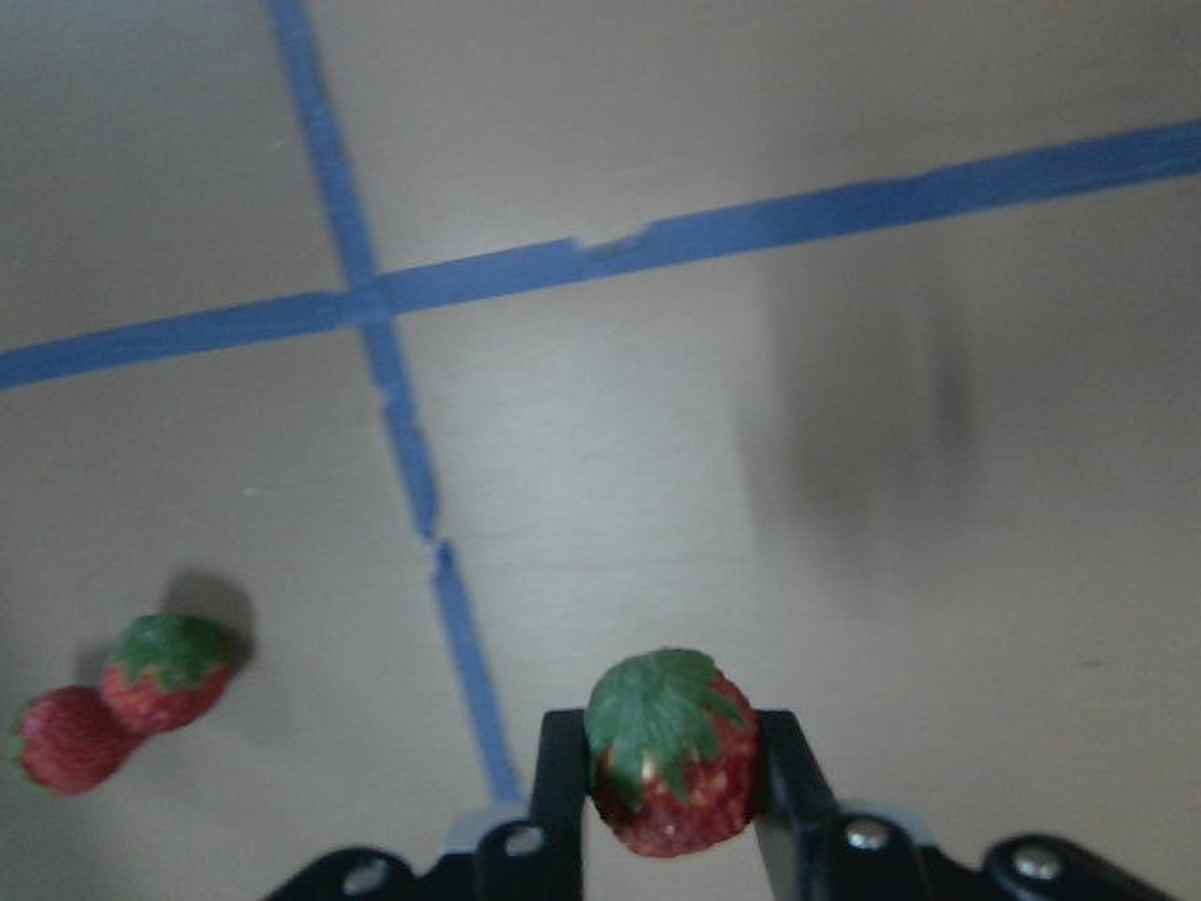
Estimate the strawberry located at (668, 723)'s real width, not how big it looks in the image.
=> 2.8 cm
